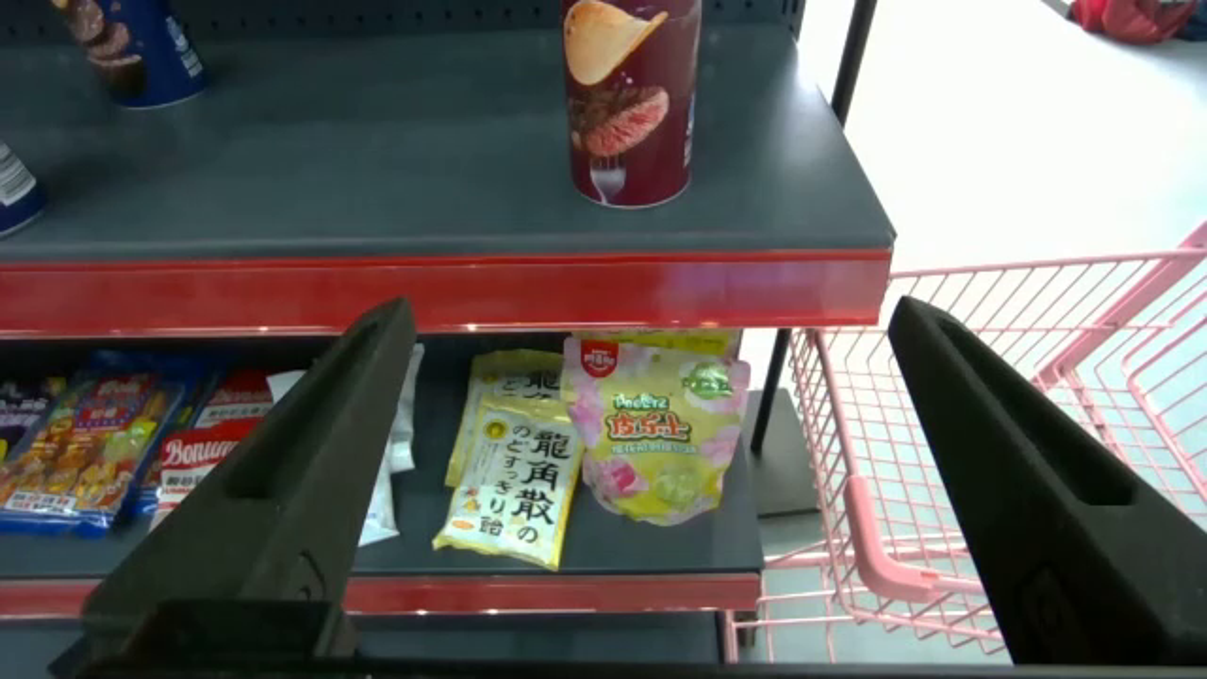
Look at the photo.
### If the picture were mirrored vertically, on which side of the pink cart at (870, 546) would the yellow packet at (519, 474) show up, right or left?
Left.

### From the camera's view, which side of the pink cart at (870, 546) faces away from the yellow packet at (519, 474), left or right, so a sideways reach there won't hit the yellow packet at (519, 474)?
Right.

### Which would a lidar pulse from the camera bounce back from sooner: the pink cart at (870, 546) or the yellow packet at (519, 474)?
The pink cart.

